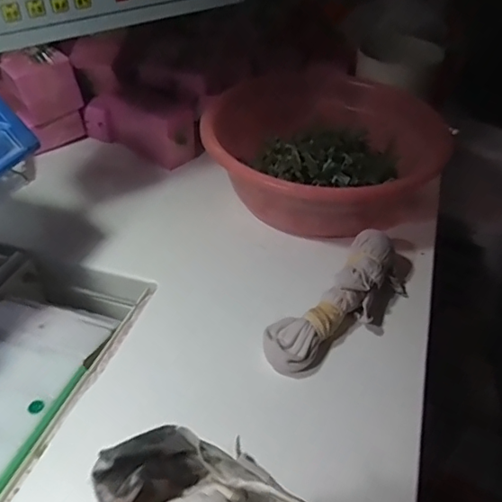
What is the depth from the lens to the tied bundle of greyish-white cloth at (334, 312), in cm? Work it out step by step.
Edges: (265, 357), (396, 254)
Physical span parallel to the image plane ≈ 14.7 cm
Span in the image = √((396 − 265)² + (357 − 254)²) = 167 px
Focal length ≈ 520 px
Distance from the camera = focal length × physical span / span in the image = 520 × 14.7 / 167 = 45.8 cm
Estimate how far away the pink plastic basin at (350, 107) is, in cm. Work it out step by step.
Edges: (201, 143), (452, 143)
Physical span parallel to the image plane ≈ 29.1 cm
Span in the image = 452 − 201 = 251 px
Distance from the camera = focal length × physical span / span in the image = 520 × 29.1 / 251 = 60.3 cm
